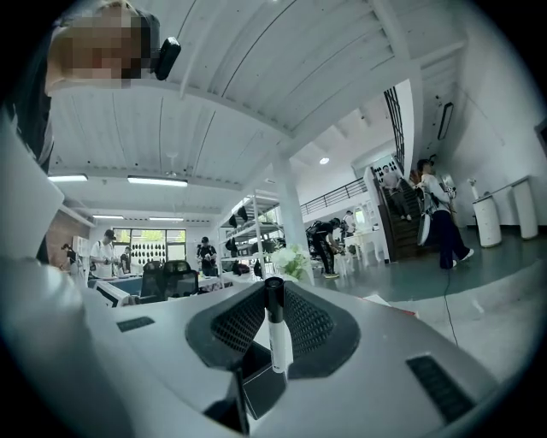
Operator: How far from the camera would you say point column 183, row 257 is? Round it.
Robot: Around 498cm
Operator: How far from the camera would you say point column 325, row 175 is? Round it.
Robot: Around 692cm
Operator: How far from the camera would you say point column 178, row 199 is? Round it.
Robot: Around 336cm
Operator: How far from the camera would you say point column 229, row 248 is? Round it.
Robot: Around 227cm
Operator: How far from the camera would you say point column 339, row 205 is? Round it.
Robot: Around 604cm
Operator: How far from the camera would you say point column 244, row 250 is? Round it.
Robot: Around 243cm
